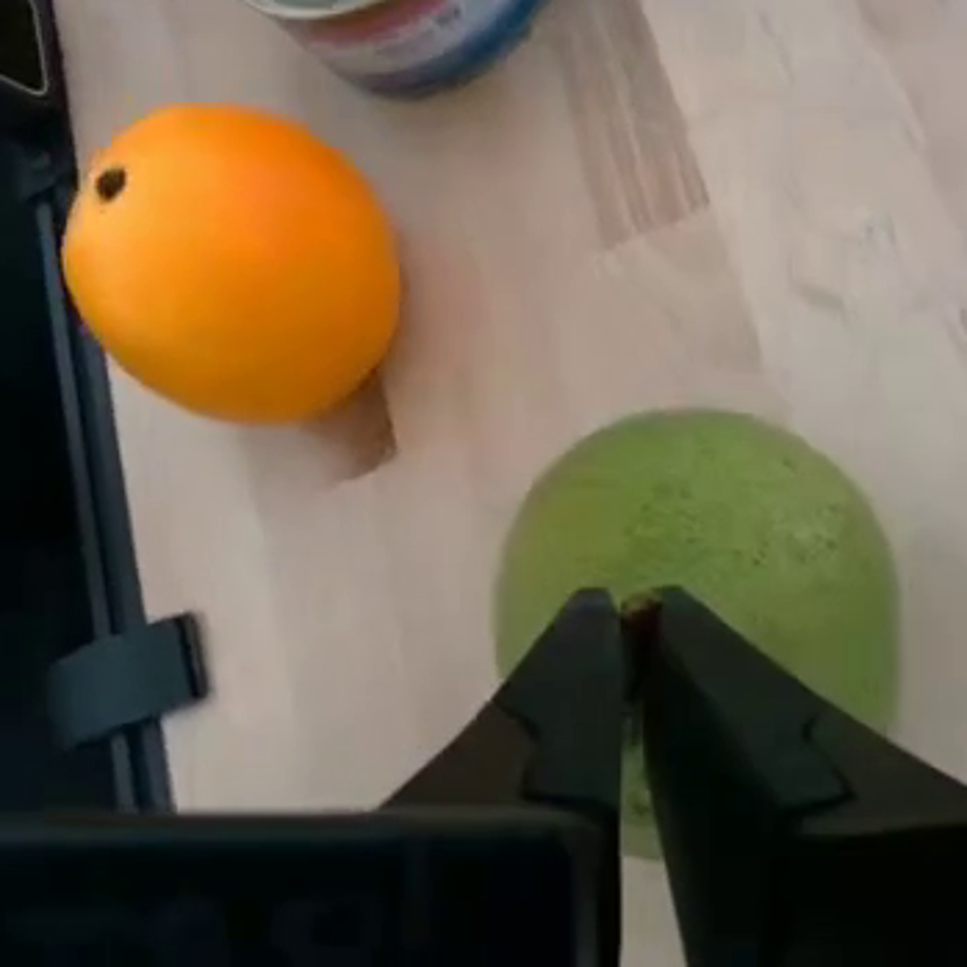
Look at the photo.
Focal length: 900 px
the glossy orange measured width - 7.5 centimeters
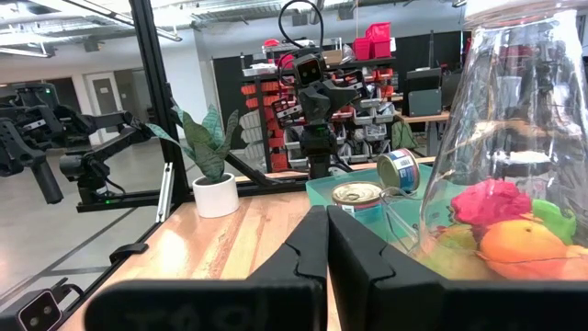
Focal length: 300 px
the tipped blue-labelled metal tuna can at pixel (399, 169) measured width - 7.2 centimeters
